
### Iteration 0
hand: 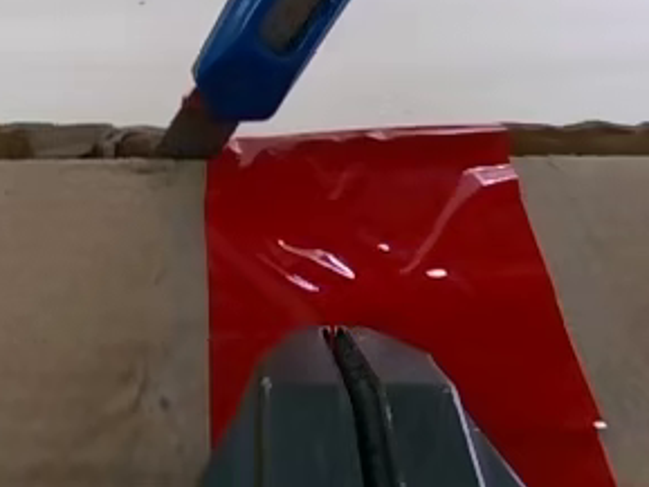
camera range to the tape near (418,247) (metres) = 0.12
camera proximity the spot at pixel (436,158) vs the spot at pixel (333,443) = spot at pixel (333,443)
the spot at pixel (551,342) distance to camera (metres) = 0.11
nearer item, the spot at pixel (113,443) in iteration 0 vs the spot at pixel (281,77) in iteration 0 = spot at pixel (113,443) in iteration 0

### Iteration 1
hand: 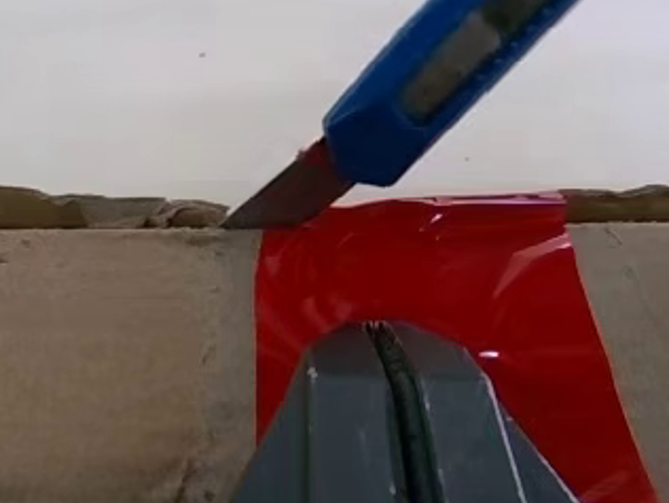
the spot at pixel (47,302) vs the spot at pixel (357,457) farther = spot at pixel (47,302)
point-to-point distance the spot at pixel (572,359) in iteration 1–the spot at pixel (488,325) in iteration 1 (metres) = 0.01

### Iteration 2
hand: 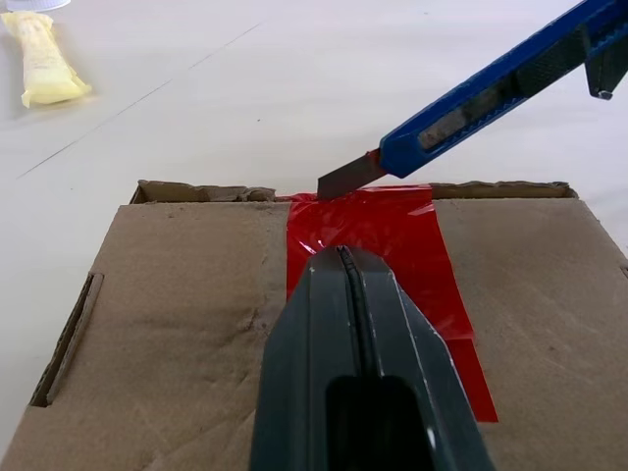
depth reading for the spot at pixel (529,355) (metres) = 0.09
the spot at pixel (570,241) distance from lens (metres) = 0.12
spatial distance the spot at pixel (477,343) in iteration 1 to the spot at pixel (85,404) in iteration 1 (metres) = 0.05

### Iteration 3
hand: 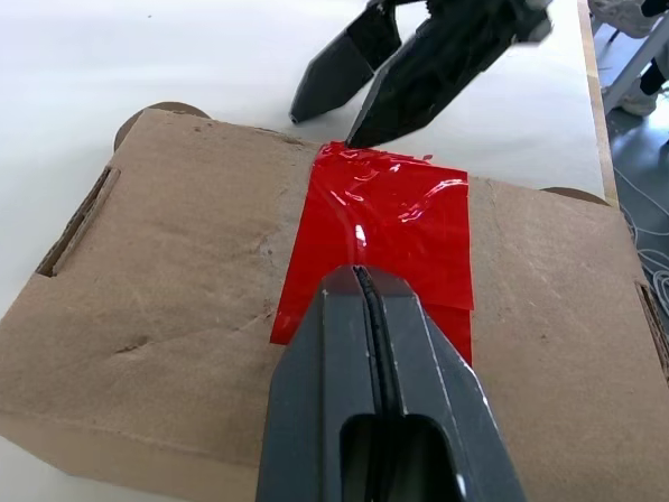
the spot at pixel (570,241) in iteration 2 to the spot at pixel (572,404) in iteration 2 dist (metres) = 0.05
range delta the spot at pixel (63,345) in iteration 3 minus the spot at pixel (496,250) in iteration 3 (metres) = -0.03
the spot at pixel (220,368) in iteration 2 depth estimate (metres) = 0.09
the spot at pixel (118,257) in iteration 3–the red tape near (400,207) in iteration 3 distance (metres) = 0.07
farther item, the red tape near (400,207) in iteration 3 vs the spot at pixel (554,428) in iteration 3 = red tape near (400,207) in iteration 3
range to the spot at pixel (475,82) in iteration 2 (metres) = 0.11
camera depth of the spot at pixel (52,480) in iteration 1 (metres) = 0.09
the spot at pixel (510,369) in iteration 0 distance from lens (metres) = 0.11
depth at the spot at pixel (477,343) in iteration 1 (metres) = 0.11
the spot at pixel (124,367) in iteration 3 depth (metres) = 0.09
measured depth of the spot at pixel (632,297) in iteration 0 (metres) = 0.12
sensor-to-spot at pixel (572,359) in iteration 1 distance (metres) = 0.11
